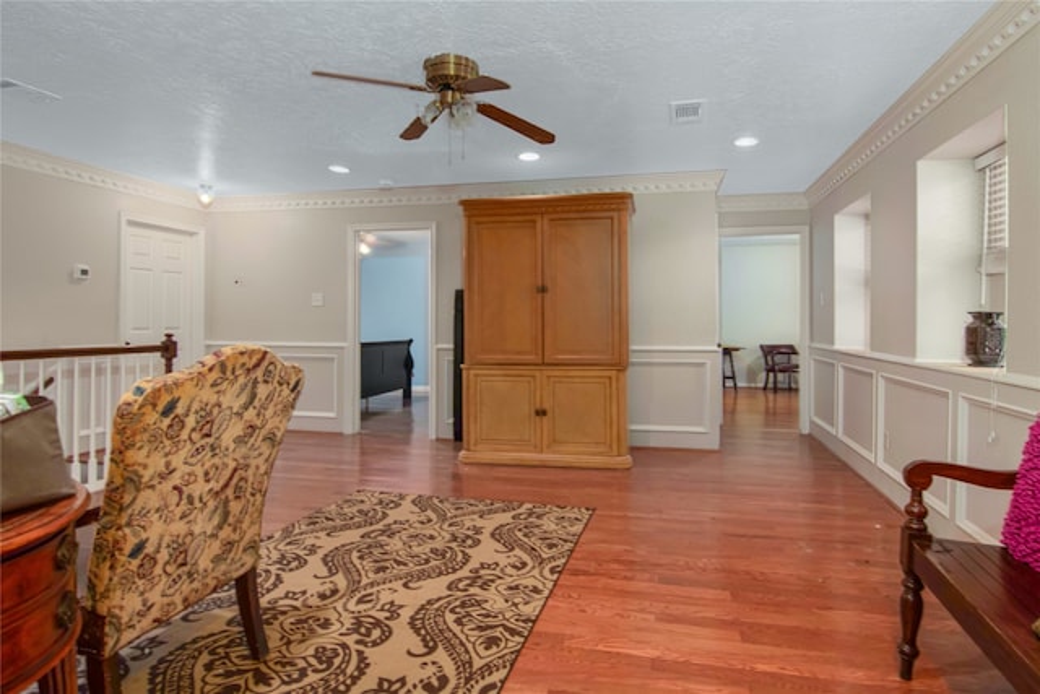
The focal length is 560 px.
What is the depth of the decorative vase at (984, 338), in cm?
274.2
